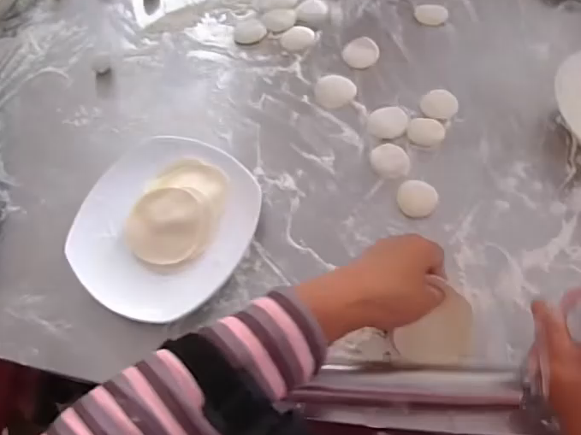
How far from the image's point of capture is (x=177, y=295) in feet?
1.499

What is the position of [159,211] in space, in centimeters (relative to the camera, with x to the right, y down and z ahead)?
(-12.4, -0.7, 48.6)

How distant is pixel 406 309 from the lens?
357mm

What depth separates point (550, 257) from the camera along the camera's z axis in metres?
0.439

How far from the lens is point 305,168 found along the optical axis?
0.515 metres

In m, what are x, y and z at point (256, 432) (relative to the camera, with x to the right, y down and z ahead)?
(-0.024, 0.127, 0.296)

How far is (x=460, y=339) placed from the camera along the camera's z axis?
0.410 m

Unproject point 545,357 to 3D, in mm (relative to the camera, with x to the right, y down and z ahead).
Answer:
(168, 93, 311)

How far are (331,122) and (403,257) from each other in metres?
0.225

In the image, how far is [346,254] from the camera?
46.7 cm

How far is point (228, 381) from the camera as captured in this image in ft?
0.932

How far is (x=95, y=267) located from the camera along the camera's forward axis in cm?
47.2

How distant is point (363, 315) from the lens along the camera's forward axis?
0.334 m

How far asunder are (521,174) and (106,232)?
0.411 m
